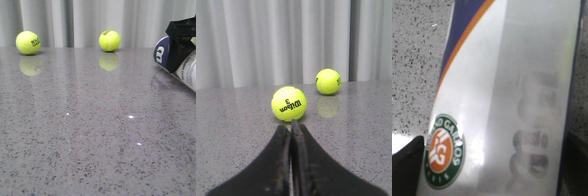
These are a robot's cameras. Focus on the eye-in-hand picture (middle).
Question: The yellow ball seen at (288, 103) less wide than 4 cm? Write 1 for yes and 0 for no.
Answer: 0

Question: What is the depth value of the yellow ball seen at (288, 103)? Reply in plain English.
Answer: Seen from the camera, the yellow ball seen at (288, 103) lies at a depth of 14.6 in.

